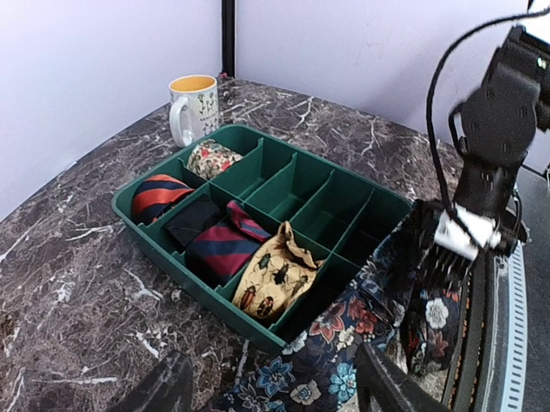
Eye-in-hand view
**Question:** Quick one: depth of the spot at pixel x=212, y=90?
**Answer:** 47.8 cm

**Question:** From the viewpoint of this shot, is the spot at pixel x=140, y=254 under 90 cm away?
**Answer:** yes

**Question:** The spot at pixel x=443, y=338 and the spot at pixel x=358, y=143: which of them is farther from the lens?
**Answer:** the spot at pixel x=358, y=143

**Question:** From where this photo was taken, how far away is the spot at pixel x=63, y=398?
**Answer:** 21.8 cm

